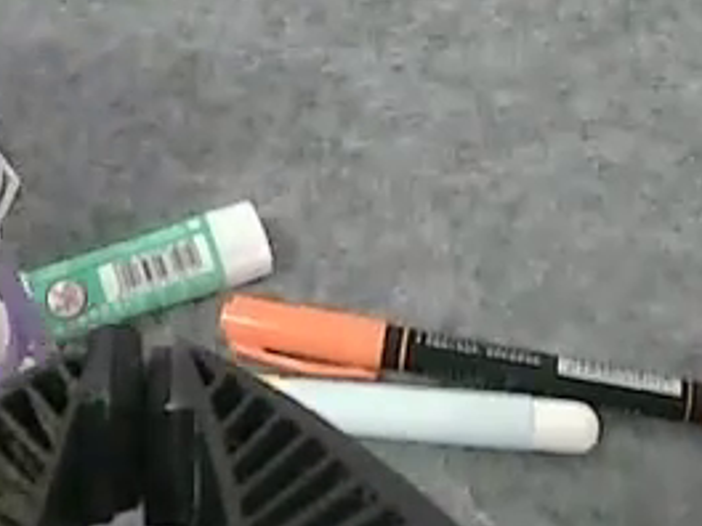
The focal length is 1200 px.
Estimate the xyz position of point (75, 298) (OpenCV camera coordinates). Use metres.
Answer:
(-0.067, 0.009, 0.292)

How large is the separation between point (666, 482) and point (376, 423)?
63mm

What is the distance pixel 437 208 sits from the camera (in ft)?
1.035

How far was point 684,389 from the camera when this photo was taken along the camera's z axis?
283 millimetres

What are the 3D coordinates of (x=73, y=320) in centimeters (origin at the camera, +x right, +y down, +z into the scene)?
(-6.8, 1.4, 29.3)

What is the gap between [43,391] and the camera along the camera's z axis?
0.121 meters

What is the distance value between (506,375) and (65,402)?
0.176m

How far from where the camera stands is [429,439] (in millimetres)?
281

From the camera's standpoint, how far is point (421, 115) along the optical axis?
0.331 m

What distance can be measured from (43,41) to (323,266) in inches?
4.62

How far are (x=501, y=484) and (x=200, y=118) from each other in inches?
5.00

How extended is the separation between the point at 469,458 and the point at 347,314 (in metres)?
0.042

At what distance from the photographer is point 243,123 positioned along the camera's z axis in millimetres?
332

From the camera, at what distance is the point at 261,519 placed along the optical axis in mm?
104

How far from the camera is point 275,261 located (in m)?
0.309

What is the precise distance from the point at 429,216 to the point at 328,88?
50 mm

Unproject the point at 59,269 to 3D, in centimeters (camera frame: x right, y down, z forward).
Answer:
(-7.2, 0.2, 29.6)

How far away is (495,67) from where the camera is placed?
33.7 cm
